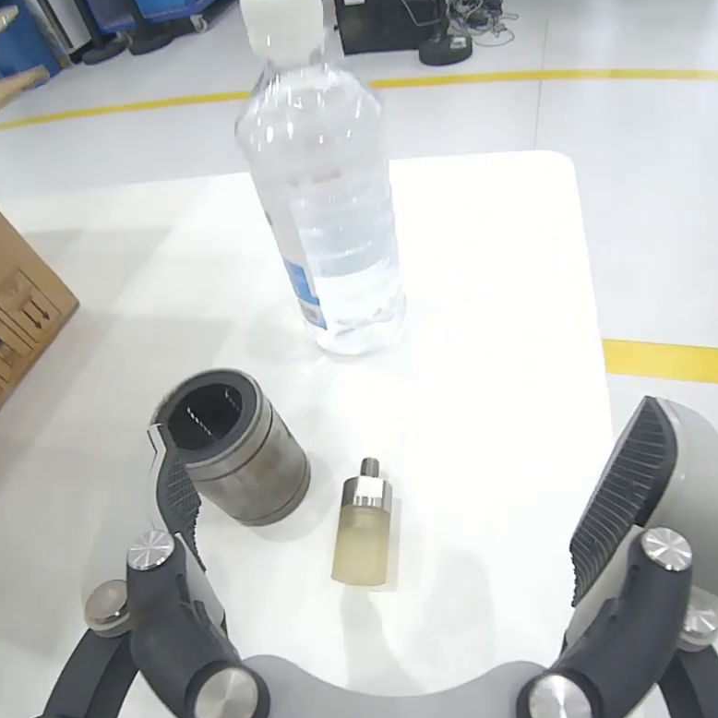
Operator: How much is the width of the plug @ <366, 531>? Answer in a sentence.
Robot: In reality, the plug @ <366, 531> is 1.0 inches wide.
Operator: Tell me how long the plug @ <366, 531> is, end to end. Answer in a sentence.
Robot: In real life, the plug @ <366, 531> is about 2.3 inches long.
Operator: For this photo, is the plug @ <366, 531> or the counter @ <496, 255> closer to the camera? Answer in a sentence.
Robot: Comparing the plug @ <366, 531> with the counter @ <496, 255>, the nearer to the camera is the plug.
